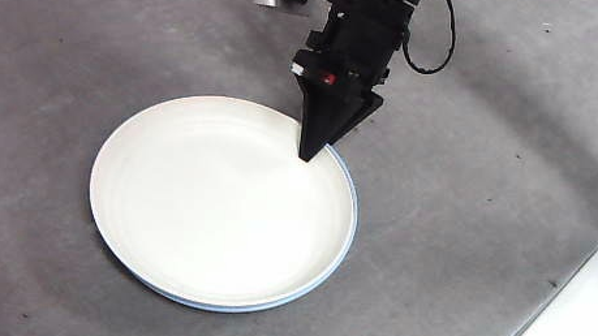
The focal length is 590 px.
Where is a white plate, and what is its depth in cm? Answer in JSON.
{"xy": [207, 205], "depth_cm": 49.9}
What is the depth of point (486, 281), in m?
0.544
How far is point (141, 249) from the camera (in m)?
0.463
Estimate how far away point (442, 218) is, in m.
0.573
